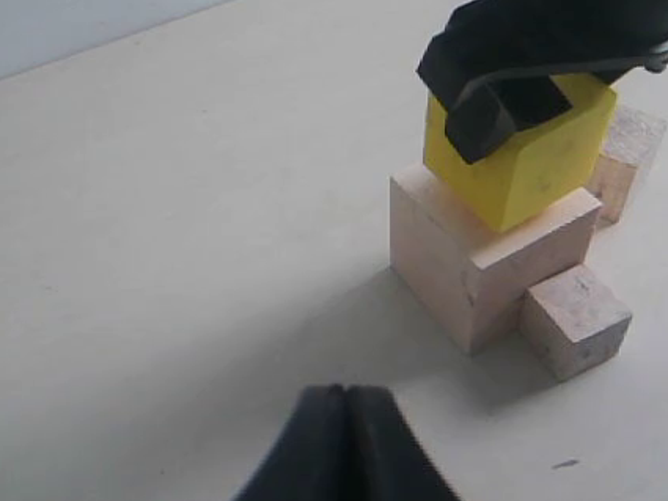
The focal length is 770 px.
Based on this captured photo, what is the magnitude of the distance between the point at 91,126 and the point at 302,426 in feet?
1.712

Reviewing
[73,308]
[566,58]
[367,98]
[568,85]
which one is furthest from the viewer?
[367,98]

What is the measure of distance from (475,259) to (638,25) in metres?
0.137

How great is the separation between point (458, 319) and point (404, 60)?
0.265 metres

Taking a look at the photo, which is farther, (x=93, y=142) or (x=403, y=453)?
(x=93, y=142)

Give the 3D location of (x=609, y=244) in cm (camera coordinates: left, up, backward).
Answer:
(-17.1, 0.4, -48.1)

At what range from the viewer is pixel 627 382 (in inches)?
16.54

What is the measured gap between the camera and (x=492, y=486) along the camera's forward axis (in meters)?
0.388

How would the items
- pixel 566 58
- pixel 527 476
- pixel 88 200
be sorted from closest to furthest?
pixel 566 58, pixel 527 476, pixel 88 200

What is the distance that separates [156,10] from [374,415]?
23.88 inches

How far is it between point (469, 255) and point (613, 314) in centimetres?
8.8

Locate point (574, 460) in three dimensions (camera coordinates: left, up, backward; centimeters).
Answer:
(-12.2, -10.7, -39.4)

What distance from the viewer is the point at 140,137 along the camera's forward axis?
22.35 inches

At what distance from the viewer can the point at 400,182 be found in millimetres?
414

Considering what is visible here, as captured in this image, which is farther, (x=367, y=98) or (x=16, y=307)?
(x=367, y=98)

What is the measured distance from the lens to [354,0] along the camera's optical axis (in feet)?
2.191

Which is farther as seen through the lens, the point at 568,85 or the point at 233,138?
the point at 233,138

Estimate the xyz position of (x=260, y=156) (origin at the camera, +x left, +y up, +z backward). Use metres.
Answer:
(0.053, 0.067, -0.549)

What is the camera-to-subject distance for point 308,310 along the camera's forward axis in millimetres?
462

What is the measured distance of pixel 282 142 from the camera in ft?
1.829

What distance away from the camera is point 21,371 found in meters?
0.445

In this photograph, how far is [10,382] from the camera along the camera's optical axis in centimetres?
44.0

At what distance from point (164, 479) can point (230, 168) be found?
22.6 centimetres
